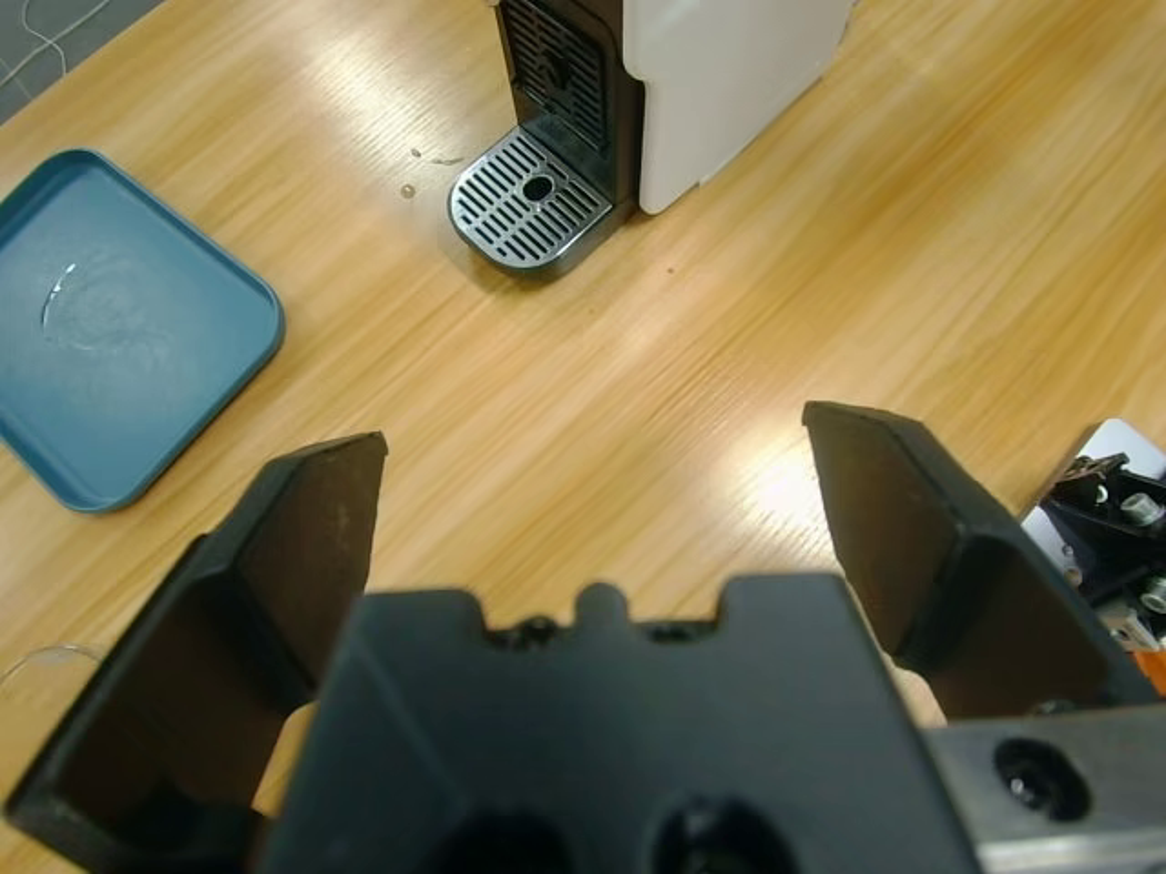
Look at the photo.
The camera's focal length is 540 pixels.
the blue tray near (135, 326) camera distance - 33.4cm.
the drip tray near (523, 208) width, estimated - 8.3cm.
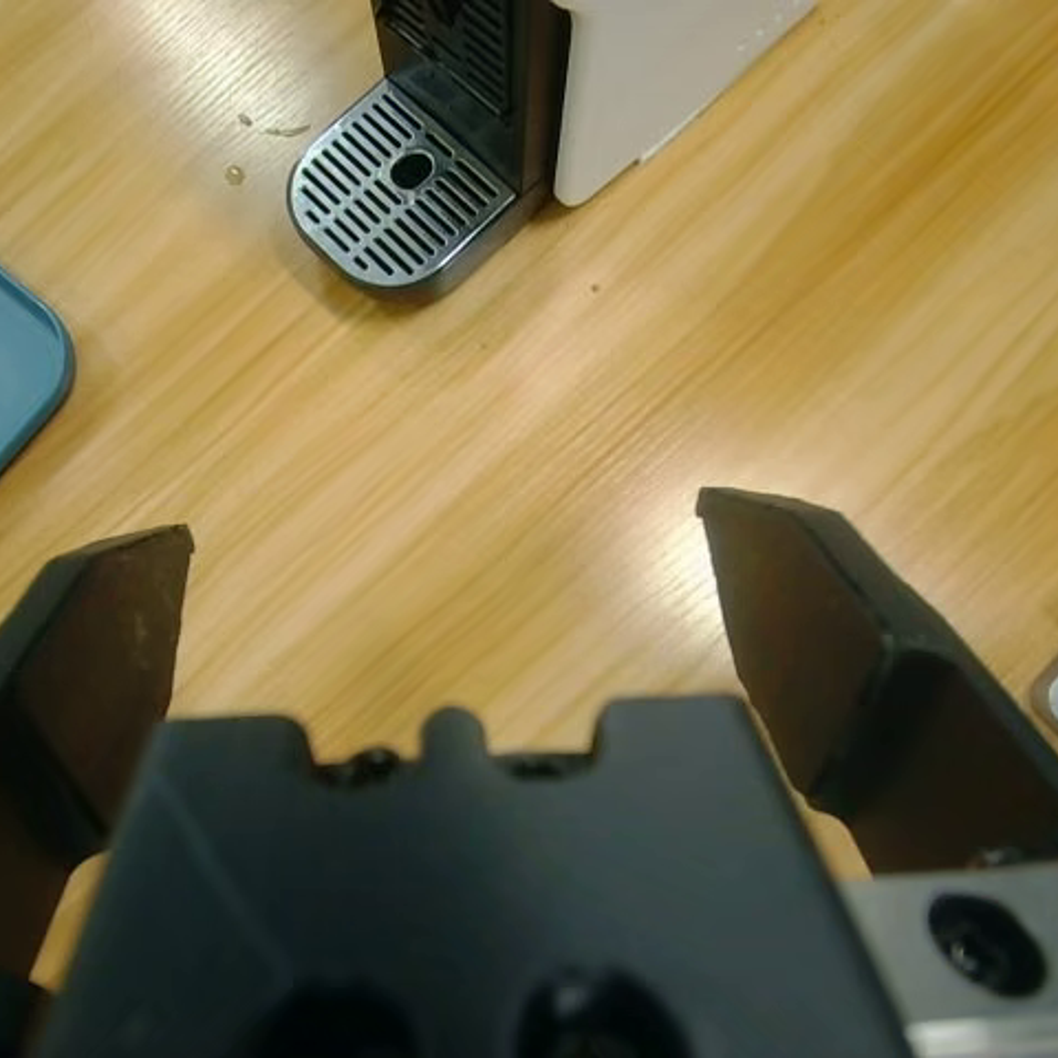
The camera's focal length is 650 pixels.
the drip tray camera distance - 27.8cm.
